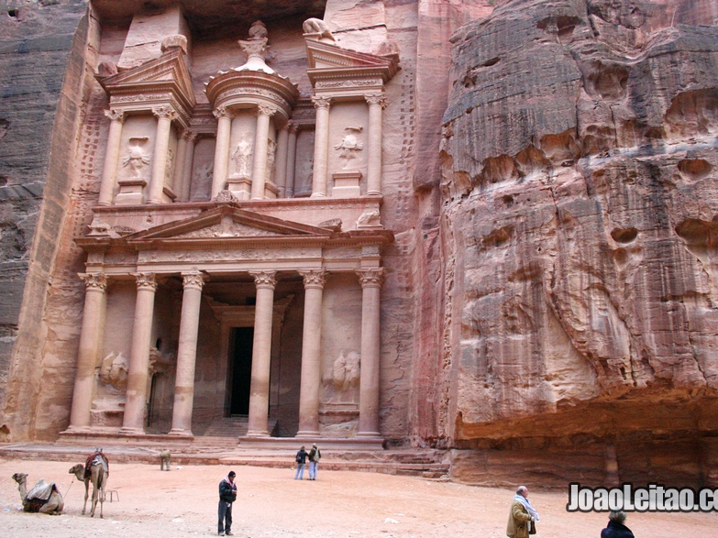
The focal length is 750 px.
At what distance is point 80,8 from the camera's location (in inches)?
1071

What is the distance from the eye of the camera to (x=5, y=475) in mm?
16578

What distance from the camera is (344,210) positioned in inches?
928

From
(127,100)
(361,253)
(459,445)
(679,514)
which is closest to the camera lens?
(679,514)

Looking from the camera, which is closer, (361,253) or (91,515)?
(91,515)

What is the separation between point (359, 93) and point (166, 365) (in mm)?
11018

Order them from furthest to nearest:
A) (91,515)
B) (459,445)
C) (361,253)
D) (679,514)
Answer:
(361,253) > (459,445) > (679,514) > (91,515)

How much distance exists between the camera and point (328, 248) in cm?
2285

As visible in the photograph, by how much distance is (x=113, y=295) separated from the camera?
24270 mm

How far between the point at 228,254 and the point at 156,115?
6425 mm

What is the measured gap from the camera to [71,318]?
2425 cm

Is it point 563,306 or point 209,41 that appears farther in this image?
point 209,41

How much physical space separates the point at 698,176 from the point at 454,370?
6.34 m

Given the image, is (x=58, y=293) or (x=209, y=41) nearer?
(x=58, y=293)

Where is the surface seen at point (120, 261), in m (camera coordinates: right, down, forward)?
(-7.57, -0.23, 23.90)

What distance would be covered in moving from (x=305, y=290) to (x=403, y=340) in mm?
3316

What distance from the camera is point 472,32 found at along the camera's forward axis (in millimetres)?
18989

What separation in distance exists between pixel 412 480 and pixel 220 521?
6502 millimetres

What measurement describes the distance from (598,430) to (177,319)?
15.1 metres

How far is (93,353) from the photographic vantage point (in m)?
23.2

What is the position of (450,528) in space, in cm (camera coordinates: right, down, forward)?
(137, 387, 1111)

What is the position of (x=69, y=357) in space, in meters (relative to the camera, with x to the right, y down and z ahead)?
(-9.20, 2.82, 23.92)

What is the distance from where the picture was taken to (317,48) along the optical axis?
25.4 metres
